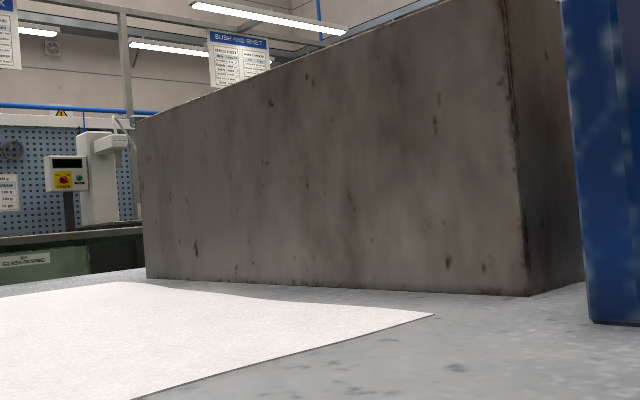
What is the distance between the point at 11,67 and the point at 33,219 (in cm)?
79.6

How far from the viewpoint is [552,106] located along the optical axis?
1.152ft

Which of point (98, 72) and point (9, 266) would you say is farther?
point (98, 72)

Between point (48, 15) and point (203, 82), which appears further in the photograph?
point (203, 82)

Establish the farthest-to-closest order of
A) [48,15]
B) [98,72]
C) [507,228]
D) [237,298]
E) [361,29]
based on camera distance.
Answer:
1. [361,29]
2. [98,72]
3. [48,15]
4. [237,298]
5. [507,228]

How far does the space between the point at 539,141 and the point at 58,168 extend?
292.9 centimetres

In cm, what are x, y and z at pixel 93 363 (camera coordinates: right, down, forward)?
(-9.1, 6.6, 24.4)

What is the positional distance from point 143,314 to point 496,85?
9.77 inches

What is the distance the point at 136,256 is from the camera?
11.238 feet

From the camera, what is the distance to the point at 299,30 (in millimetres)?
8613

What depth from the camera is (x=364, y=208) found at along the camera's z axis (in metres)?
0.41

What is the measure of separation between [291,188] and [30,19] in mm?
6486

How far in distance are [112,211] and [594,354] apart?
3101mm

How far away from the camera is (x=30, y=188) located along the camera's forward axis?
10.330ft

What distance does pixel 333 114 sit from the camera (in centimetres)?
42.3

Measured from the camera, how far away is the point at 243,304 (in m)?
0.38

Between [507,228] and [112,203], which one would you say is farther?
[112,203]

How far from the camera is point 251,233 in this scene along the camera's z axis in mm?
504

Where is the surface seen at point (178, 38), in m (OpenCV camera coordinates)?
(-1.659, -1.894, 7.096)

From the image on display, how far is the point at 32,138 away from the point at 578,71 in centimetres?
335.7

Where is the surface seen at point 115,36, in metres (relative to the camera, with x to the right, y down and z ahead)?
(-2.272, -1.817, 6.725)

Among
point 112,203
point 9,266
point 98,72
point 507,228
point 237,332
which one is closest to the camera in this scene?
point 237,332

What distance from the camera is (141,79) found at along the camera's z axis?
7.08 m
